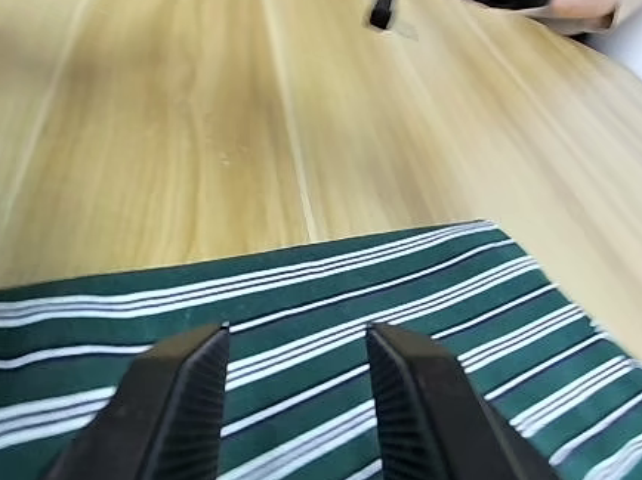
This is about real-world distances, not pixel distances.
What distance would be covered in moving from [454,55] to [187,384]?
0.59m

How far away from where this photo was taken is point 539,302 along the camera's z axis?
0.28 meters

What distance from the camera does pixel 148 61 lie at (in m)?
0.31

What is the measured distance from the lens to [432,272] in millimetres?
257

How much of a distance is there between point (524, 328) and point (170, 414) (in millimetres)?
235

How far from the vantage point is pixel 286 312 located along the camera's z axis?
198 mm

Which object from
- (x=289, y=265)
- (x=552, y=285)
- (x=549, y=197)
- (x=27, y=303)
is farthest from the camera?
(x=549, y=197)

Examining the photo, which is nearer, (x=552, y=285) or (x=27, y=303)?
(x=27, y=303)

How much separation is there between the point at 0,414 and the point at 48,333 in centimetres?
3.1

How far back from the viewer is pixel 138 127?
10.16 inches

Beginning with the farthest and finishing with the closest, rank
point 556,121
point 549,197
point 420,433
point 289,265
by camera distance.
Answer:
point 556,121, point 549,197, point 289,265, point 420,433

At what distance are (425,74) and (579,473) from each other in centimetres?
40.4

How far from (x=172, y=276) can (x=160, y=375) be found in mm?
126

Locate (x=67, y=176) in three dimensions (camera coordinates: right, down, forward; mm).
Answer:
(-121, -30, 214)

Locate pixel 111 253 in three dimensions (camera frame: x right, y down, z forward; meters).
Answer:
(-0.091, 0.006, 0.193)

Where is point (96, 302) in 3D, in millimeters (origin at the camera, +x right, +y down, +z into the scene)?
(-85, 24, 166)

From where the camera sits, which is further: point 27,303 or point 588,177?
point 588,177

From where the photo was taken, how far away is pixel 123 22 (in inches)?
13.03

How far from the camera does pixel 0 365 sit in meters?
0.14

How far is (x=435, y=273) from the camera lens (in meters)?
0.26

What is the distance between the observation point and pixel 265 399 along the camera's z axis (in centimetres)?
16.5

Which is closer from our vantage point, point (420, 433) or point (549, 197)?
point (420, 433)

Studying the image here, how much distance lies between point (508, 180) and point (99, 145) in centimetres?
31.4
